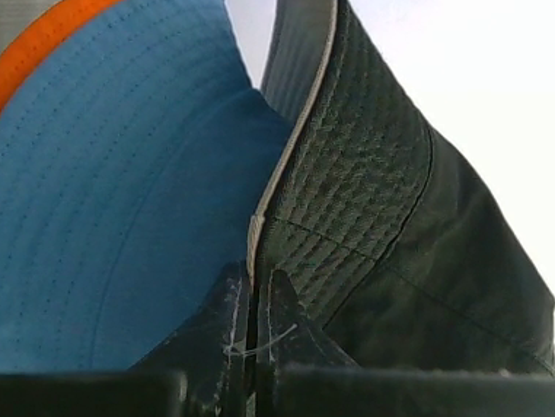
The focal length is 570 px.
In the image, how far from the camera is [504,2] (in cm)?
78.4

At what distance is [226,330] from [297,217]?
0.07 metres

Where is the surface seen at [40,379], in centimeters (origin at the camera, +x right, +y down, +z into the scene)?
(-1.4, 1.0, 3.3)

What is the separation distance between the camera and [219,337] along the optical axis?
9.4 cm

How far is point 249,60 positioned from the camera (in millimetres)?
820

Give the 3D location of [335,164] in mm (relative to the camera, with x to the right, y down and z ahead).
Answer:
(17, -13, 166)

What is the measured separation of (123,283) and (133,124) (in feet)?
0.18

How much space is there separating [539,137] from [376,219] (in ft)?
2.50

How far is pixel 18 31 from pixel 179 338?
0.32 meters

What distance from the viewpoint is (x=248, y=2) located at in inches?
31.12

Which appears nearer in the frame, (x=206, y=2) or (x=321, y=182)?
(x=321, y=182)

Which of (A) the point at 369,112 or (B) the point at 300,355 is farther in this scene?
(A) the point at 369,112

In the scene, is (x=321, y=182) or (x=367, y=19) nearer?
(x=321, y=182)

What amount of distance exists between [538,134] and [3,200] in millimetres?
824

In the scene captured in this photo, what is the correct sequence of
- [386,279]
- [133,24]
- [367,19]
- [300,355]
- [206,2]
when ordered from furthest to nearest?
[367,19]
[206,2]
[133,24]
[386,279]
[300,355]

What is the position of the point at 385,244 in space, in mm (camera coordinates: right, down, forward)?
(34, 11, 180)

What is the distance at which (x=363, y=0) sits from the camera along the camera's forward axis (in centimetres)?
79.2

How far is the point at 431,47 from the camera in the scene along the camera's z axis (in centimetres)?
81.0

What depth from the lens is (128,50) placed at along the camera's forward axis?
0.20m

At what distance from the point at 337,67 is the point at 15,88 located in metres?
0.10

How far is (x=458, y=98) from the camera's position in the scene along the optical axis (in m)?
0.83

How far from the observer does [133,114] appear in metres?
0.20

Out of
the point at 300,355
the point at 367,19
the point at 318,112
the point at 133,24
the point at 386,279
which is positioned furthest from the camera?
the point at 367,19
